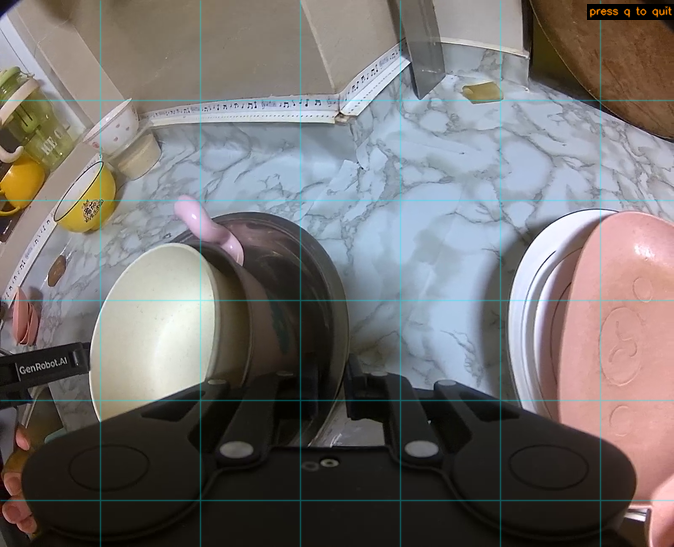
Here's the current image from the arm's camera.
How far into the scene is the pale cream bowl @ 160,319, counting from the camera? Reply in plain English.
Roughly 16.6 cm from the viewpoint.
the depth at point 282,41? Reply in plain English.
Looks like 21.7 cm.
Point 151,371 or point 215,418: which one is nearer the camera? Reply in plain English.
The closer one is point 215,418.
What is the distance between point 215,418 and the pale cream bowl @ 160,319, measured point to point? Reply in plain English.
Roughly 11.7 cm in a straight line.
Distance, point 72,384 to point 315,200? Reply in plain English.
roughly 37.1 cm
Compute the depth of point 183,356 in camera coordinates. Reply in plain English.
Approximately 16.4 cm.
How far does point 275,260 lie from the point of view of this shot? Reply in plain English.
Its depth is about 17.4 cm.
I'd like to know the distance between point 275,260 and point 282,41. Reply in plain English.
My estimate is 21.2 cm.
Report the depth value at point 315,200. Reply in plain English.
It's 29.5 cm away.
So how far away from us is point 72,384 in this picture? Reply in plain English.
Approximately 27.8 cm.
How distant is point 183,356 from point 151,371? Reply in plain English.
Close to 2.4 cm.
